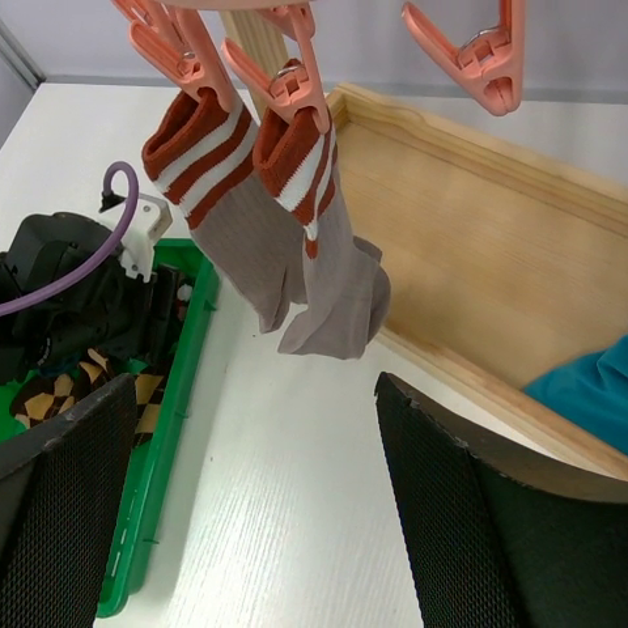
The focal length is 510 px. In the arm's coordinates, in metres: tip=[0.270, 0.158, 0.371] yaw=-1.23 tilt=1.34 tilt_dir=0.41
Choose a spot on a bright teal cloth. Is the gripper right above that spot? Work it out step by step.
Bright teal cloth: at (616, 380)
Going straight down, the gripper lands at: (369, 511)
Offset right in the image ~ 0.217 m
Offset up in the image ~ 0.092 m
Image right, in the arm's axes = (cos(yaw), sin(yaw)) = (cos(-1.23), sin(-1.23)) = (0.334, -0.942)
Image up, in the arm's axes = (-sin(yaw), cos(yaw)) = (0.942, 0.334)
Move = offset right * image right + offset up * image up = 0.217 * (0.334, -0.942) + 0.092 * (0.942, 0.334) = (0.159, -0.174) m
Goal = tip + move = (0.270, 0.158) + (0.159, -0.174) = (0.429, -0.016) m
Length of the move = sqrt(0.159**2 + (-0.174)**2) = 0.236 m
Lined up (within 0.02 m)? 0.236 >= 0.02, so no
